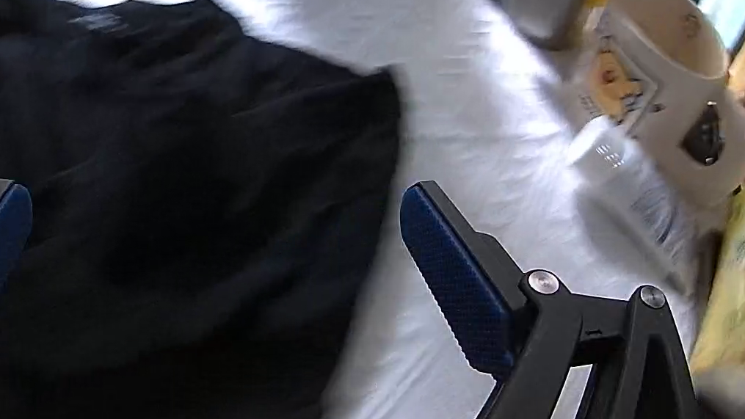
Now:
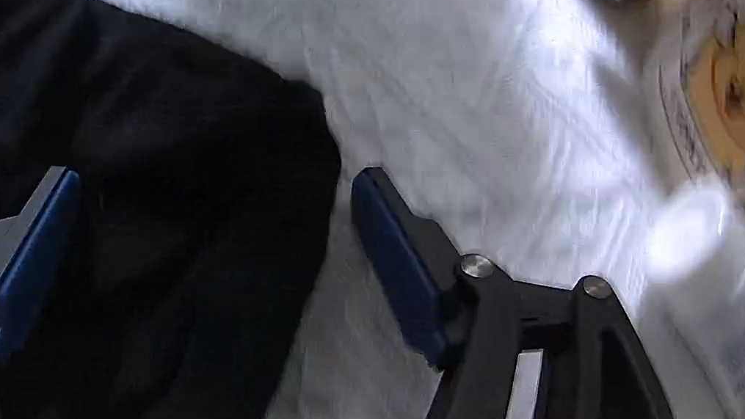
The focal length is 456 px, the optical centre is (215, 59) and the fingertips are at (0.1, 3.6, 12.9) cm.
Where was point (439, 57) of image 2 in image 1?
[445, 73]
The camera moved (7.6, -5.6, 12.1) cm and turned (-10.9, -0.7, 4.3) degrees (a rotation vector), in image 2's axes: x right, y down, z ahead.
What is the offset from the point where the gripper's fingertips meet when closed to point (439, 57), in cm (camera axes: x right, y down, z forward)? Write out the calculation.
Same point in image 1: (445, 73)
Lens distortion: large, but it mostly cancels out here
Corrected for the turn = (445, 73) rotated by (10.9, 0.7, -4.3) degrees = (453, -33)
Parallax in y = -33 - 57 = -90 px
Pixels from centre = -33 - 59 = -92 px
Depth = (focal length * move down - pixels from centre * move ahead) / parallax = (456 * (-5.6) - (-92) * 12.1) / (-90) = (-2553.6 - (-1113.2)) / (-90) = -1440.4 / (-90) = 16.0 cm
Right of the camera: about 8.6 cm
Down from the camera: about -0.1 cm
From the fingertips = (right, down, depth) - fingertips = (8.6, -0.1, 16.0) - (0.1, 3.6, 12.9) = (8.5, -3.7, 3.1) cm
If I closed now, would that point be between the fingertips? no
